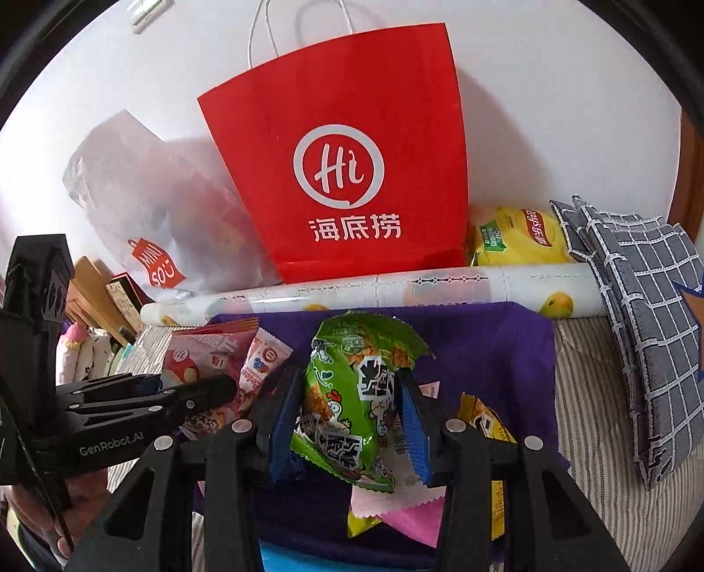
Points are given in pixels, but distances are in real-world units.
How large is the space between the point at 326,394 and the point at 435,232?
201 millimetres

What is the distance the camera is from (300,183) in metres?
0.24

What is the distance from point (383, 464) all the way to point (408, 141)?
0.717 ft

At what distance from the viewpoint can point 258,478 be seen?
6.2 cm

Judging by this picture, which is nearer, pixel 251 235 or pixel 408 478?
pixel 408 478

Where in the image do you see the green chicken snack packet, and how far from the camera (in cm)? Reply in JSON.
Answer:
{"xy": [352, 396], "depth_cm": 9.4}

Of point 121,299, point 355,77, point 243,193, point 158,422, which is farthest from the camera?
point 121,299

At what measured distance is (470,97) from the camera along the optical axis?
0.22m

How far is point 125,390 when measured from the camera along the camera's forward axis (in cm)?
13.6

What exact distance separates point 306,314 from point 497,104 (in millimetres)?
331

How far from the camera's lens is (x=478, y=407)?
0.13 m

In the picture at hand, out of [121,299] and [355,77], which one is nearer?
[355,77]

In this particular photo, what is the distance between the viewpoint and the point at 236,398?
0.16m

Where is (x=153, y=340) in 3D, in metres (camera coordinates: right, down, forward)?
(-0.322, 0.058, 0.362)

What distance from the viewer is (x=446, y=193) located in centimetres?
21.1

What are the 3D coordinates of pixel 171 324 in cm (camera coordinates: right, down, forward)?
(-26.8, 3.0, 34.9)

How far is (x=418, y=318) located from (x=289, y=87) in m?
0.23

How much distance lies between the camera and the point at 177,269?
30.6 cm

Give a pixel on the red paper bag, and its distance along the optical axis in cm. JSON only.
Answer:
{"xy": [352, 176], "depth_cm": 22.2}
